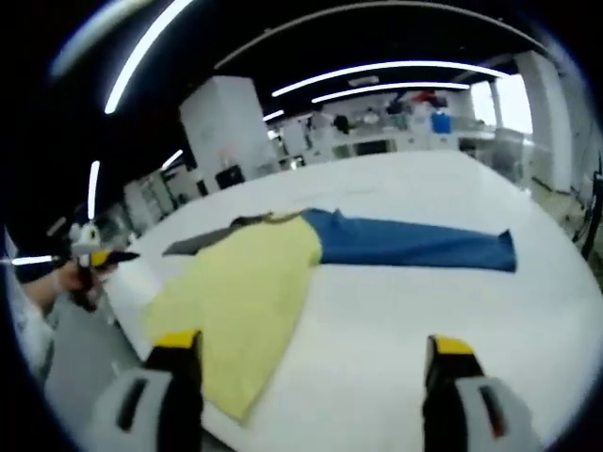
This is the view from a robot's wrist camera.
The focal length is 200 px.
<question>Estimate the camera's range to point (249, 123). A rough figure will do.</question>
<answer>About 109 inches from the camera.</answer>
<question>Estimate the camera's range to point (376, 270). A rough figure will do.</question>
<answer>About 10 inches from the camera.</answer>
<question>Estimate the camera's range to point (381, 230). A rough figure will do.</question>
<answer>About 13 inches from the camera.</answer>
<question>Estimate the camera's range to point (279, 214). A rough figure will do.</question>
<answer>About 21 inches from the camera.</answer>
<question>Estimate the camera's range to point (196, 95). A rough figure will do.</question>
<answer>About 85 inches from the camera.</answer>
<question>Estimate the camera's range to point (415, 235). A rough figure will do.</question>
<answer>About 11 inches from the camera.</answer>
